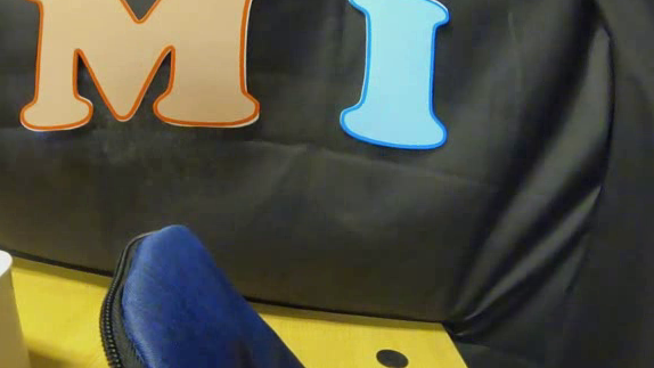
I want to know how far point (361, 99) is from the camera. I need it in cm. 55.3cm
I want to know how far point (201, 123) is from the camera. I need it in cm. 52.6cm
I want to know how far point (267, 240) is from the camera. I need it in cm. 58.8cm
